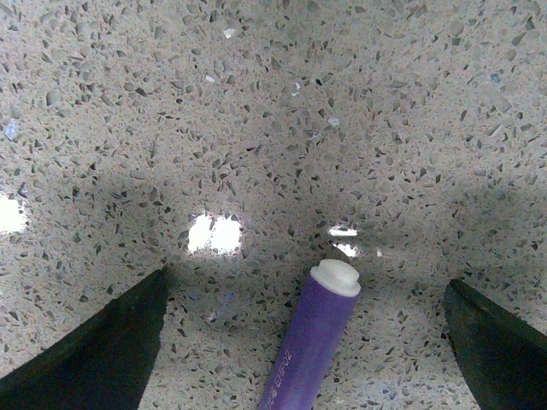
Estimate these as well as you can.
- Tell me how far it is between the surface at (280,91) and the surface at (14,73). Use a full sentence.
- The Euclidean distance from the surface at (280,91) to the surface at (14,73) measures 7.6 centimeters.
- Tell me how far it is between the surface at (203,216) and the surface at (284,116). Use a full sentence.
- The Euclidean distance from the surface at (203,216) to the surface at (284,116) measures 3.8 centimeters.
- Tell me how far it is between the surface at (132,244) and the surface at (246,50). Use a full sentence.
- The Euclidean distance from the surface at (132,244) to the surface at (246,50) measures 6.7 centimeters.
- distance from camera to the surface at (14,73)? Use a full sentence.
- The surface at (14,73) sits 9.6 centimeters from the camera.
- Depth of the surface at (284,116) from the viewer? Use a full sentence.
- The distance from the camera to the surface at (284,116) is 9.9 centimeters.
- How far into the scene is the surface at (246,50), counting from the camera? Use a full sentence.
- From the viewpoint of this photo, the surface at (246,50) is 9.5 centimeters away.
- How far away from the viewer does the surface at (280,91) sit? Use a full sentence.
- Along the camera's viewing axis, the surface at (280,91) is 9.7 centimeters out.
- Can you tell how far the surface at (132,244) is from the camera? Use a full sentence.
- Judging by eye, the surface at (132,244) is 10.5 centimeters from the camera.
